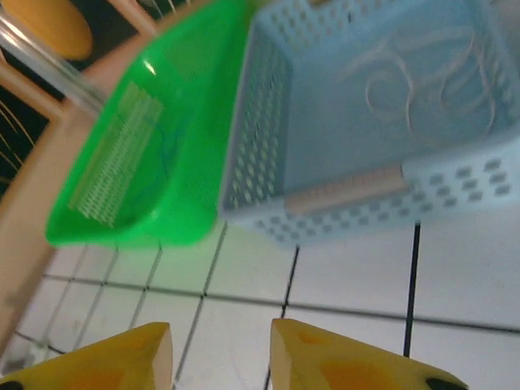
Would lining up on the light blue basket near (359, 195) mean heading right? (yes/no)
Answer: Yes
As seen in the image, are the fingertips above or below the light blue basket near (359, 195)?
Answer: Below
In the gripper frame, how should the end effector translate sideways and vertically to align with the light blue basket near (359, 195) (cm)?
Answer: Right by 9.0 centimetres / down by 3.5 centimetres
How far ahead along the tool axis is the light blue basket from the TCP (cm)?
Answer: 15.0 centimetres
